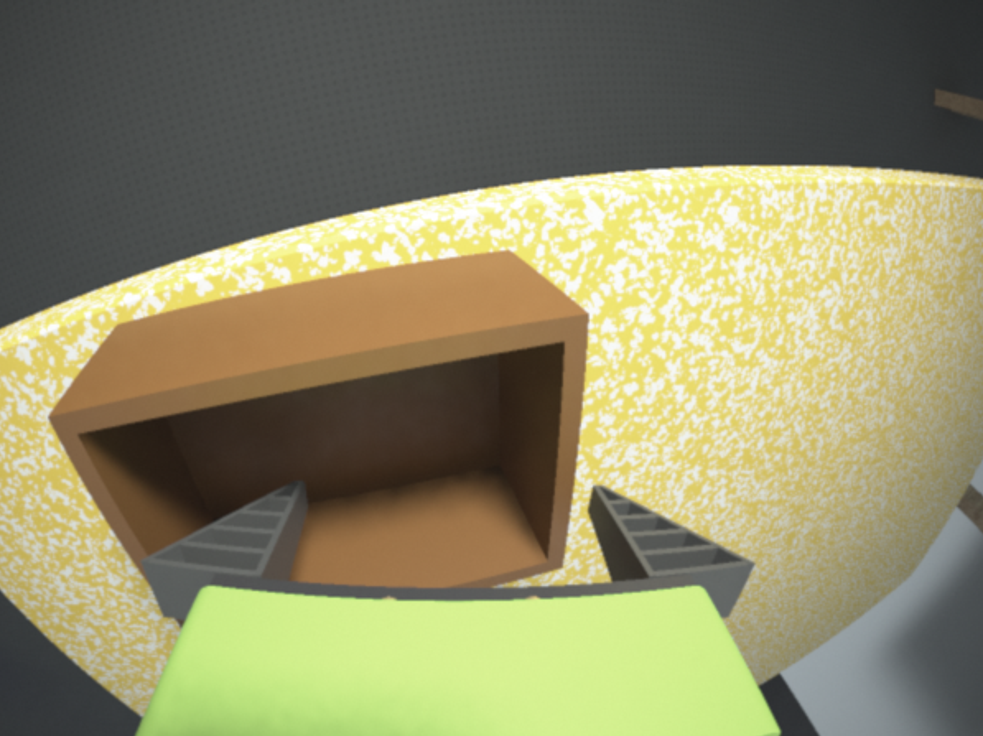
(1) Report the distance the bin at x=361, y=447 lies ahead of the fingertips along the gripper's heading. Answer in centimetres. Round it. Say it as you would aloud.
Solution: three centimetres
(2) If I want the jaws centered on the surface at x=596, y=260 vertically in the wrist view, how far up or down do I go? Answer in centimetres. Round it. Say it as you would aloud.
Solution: eight centimetres up
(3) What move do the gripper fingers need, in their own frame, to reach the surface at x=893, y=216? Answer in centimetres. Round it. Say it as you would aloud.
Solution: twenty-six centimetres to the right, twelve centimetres up and seven centimetres forward
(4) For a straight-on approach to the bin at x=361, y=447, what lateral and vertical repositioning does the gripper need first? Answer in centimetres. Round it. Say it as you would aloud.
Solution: three centimetres to the left and one centimetre up
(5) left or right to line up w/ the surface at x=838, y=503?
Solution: right
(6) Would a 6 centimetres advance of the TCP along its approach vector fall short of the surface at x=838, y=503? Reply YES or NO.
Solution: YES
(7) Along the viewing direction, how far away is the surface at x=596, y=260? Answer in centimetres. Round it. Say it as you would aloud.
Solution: seventeen centimetres
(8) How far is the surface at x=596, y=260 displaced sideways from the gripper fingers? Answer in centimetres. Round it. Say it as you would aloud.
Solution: five centimetres to the right
